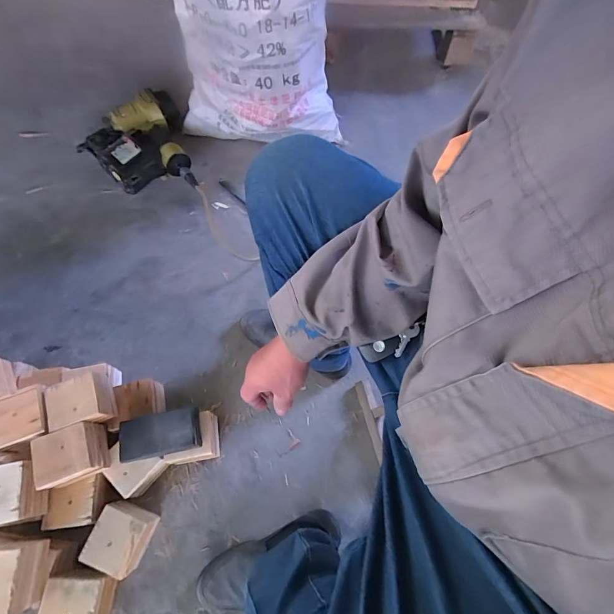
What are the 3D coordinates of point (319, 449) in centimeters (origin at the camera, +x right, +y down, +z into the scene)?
(2.6, 30.5, 76.1)

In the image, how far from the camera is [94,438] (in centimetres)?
65.8

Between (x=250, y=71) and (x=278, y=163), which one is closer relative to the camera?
(x=278, y=163)

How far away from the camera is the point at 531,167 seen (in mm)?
202

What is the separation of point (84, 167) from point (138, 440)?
812 mm

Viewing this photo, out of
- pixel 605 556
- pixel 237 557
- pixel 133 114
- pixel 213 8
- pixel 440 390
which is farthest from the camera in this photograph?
pixel 133 114

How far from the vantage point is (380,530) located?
35.0cm

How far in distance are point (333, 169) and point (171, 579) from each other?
79.4 centimetres

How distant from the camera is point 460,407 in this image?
0.811ft

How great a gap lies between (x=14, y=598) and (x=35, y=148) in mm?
1119

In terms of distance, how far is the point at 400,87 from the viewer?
4.634 ft

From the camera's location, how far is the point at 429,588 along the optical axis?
1.033 ft

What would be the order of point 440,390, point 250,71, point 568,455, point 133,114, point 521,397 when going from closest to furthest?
1. point 568,455
2. point 521,397
3. point 440,390
4. point 250,71
5. point 133,114

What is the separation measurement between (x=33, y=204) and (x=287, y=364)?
98.4 cm

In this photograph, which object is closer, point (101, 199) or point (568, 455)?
point (568, 455)

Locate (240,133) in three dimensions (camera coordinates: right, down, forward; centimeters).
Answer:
(-18.8, -48.5, 100.4)

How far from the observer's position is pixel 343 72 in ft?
4.191

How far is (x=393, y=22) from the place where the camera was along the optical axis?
1.112 meters

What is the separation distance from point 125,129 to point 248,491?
1.005 meters

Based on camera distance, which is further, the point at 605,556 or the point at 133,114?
the point at 133,114

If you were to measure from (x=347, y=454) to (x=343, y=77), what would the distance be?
1.262 m

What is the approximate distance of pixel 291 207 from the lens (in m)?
0.468

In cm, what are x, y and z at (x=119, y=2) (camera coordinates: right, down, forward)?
(-69.1, -112.0, 131.7)
